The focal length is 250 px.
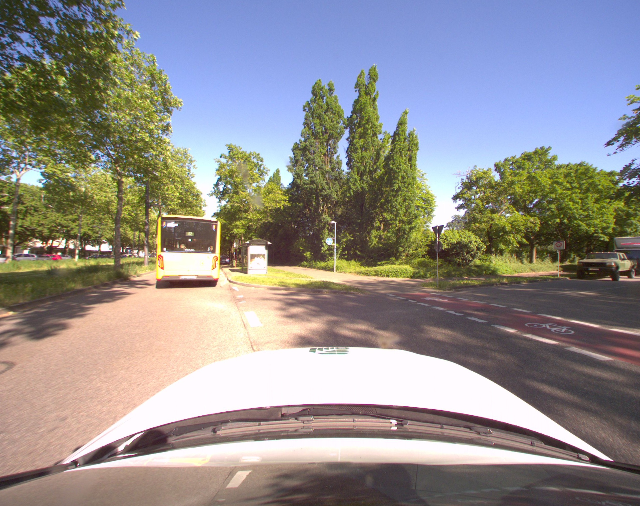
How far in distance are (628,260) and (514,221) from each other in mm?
8775

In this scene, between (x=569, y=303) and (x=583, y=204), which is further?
(x=583, y=204)

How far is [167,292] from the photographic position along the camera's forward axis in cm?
1033

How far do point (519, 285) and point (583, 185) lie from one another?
1724cm

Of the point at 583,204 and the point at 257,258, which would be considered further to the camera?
the point at 583,204

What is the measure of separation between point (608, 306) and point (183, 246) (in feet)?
52.1

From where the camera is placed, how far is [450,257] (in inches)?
819

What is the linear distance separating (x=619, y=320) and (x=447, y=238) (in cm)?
1515

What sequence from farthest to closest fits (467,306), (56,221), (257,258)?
(56,221)
(257,258)
(467,306)

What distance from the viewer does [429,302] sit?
825 cm

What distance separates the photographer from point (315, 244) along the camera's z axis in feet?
104

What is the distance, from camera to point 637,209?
2464cm

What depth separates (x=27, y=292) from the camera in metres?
7.70

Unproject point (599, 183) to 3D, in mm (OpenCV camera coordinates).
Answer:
(25014, -6140, 21338)

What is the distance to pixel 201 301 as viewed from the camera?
825 centimetres

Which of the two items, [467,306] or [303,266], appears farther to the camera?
[303,266]

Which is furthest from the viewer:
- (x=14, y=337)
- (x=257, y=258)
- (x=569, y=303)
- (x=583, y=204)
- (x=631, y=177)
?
(x=583, y=204)

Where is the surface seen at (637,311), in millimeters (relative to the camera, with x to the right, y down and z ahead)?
(9556, 1733, 7147)

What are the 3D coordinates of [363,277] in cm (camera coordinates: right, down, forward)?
(319, 175, 1800)

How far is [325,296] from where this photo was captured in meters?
9.44

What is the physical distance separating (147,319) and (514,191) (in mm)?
27648

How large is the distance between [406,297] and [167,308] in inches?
313

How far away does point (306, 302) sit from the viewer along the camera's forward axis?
7934mm
